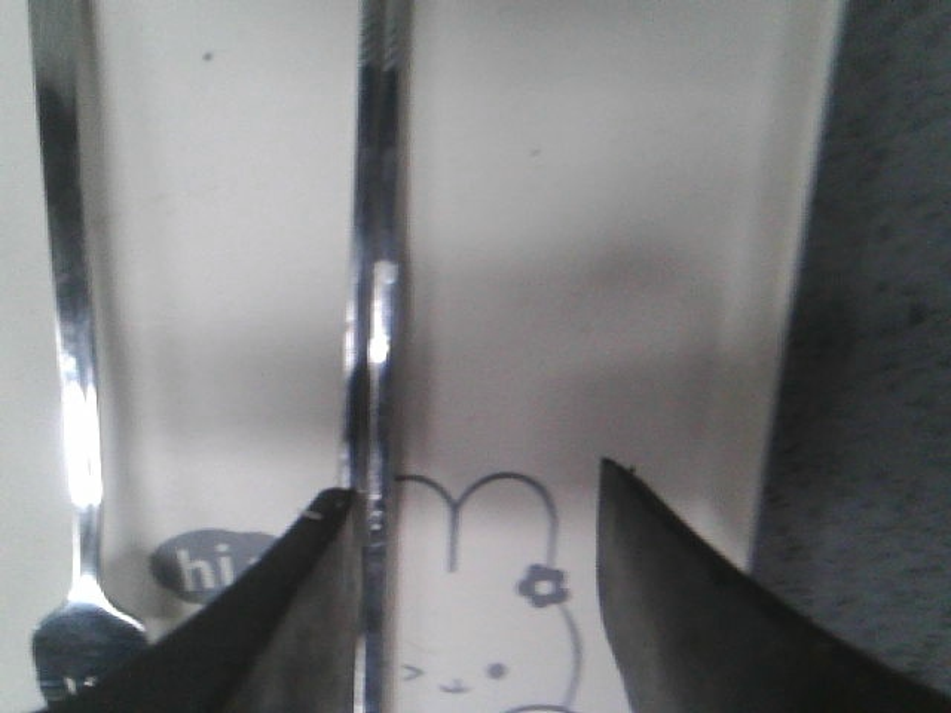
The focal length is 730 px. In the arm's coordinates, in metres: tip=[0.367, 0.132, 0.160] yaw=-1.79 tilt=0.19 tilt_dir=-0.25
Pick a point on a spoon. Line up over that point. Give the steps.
Spoon: at (86, 637)
Going straight down, the gripper lands at: (485, 452)
Error right in the picture ≈ -0.080 m
Error up in the picture ≈ -0.030 m
Picture right, in the arm's axes = (cos(yaw), sin(yaw)) = (cos(-1.79), sin(-1.79)) = (-0.217, -0.976)
Picture up, in the arm's axes = (-sin(yaw), cos(yaw)) = (0.976, -0.217)
Move = error right * picture right + error up * picture up = -0.080 * (-0.217, -0.976) + (-0.030) * (0.976, -0.217) = (-0.012, 0.085) m
Goal = tip + move = (0.367, 0.132) + (-0.012, 0.085) = (0.355, 0.217) m
Distance to move = sqrt((-0.012)^2 + 0.085^2) = 0.086 m
Already lined up (within 0.02 m)? 0.086 >= 0.02, so no
